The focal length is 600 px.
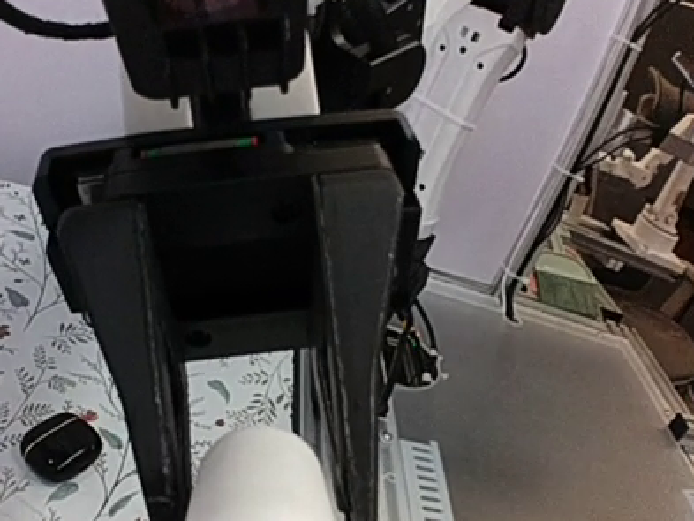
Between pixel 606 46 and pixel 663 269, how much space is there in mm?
764

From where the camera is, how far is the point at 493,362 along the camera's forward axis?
0.672 meters

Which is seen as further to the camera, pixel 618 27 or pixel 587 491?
pixel 618 27

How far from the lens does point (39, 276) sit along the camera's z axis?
51.3 centimetres

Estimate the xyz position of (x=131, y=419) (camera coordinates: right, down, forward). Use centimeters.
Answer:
(-4.1, 3.1, 10.8)

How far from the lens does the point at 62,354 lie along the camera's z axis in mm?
442

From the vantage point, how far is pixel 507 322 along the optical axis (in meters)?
0.774

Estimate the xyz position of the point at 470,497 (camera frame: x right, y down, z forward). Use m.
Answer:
(0.108, 0.196, 0.475)

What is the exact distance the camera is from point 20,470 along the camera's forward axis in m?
0.336

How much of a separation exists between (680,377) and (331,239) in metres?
1.913

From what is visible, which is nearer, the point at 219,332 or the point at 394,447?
the point at 219,332

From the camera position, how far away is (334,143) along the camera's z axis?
0.155 metres

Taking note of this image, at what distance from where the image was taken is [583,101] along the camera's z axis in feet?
2.312

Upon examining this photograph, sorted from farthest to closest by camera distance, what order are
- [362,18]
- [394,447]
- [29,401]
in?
[394,447], [29,401], [362,18]

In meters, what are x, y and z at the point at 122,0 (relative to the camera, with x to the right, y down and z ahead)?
(-0.038, -0.047, 0.095)

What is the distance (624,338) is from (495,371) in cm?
34.5

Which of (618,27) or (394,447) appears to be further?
(618,27)

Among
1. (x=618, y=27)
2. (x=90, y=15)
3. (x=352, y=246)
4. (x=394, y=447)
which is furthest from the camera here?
(x=618, y=27)

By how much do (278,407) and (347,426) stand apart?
0.388 m

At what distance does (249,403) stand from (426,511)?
0.552ft

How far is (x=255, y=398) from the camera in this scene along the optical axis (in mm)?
487

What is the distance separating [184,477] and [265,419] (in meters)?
0.370

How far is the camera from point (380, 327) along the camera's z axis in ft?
0.403
